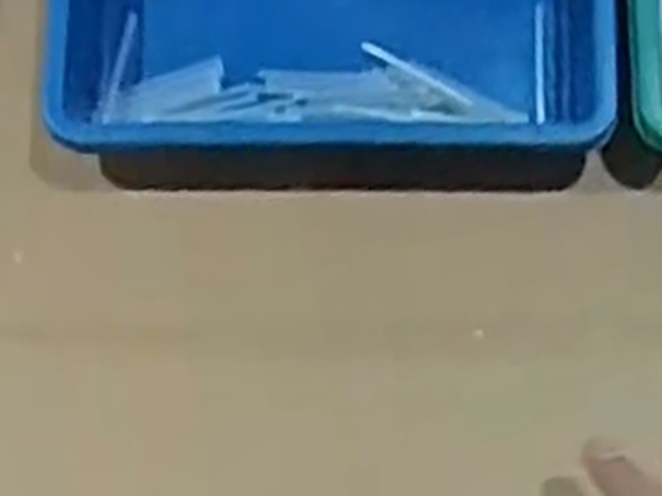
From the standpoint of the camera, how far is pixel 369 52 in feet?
1.880

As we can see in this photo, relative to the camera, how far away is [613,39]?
544mm

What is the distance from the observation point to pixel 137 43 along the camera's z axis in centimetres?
57.9

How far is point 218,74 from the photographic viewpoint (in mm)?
579

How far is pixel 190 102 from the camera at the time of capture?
57.1 centimetres

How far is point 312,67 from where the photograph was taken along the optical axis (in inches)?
23.02

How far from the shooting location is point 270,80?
0.579m
